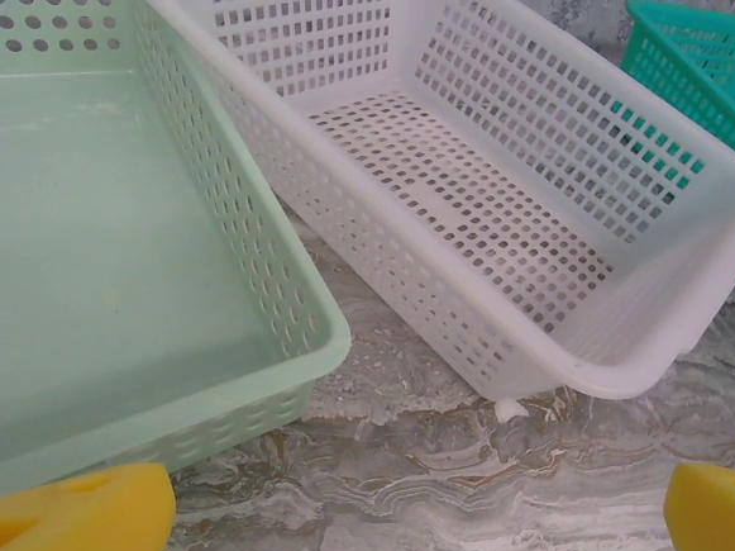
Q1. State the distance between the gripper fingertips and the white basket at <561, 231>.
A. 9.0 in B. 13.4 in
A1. B

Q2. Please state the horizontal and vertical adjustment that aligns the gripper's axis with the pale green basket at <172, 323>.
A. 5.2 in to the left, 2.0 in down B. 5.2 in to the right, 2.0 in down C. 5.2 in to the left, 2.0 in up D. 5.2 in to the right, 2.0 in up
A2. A

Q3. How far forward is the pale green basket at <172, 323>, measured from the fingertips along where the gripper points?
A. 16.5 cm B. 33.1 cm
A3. A

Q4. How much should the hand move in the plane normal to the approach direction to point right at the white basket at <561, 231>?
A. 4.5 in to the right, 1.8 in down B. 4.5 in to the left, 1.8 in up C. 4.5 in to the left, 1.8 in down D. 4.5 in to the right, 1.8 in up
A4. A

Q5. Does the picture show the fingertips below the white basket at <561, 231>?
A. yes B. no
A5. A

